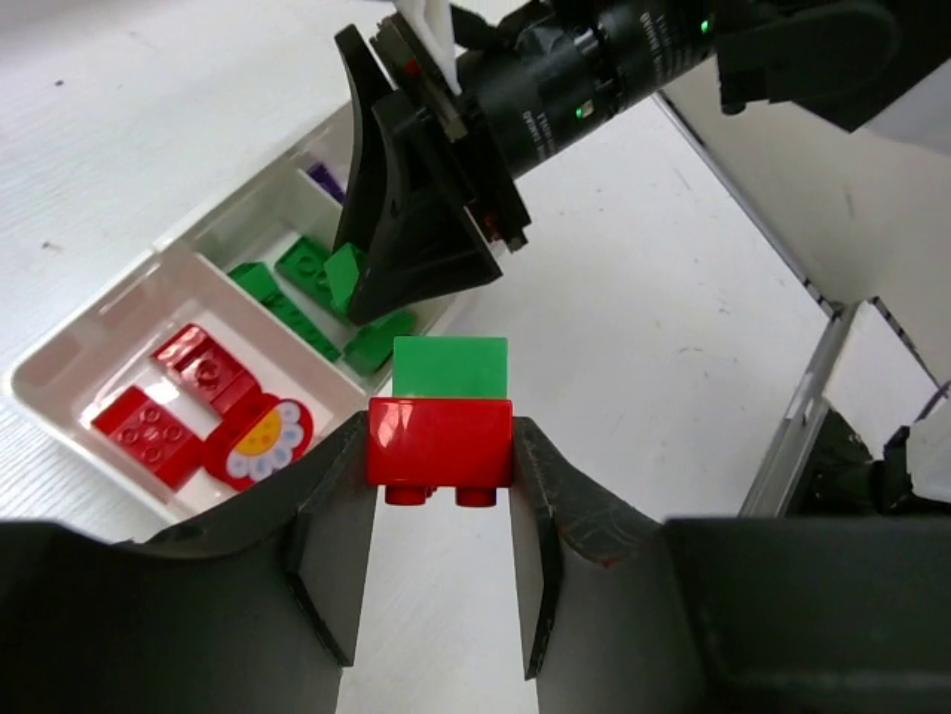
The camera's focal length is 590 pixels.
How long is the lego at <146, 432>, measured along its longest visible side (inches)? 2.4 inches
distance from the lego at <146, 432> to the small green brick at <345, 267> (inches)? 6.0 inches
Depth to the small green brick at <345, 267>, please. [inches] 12.1 inches
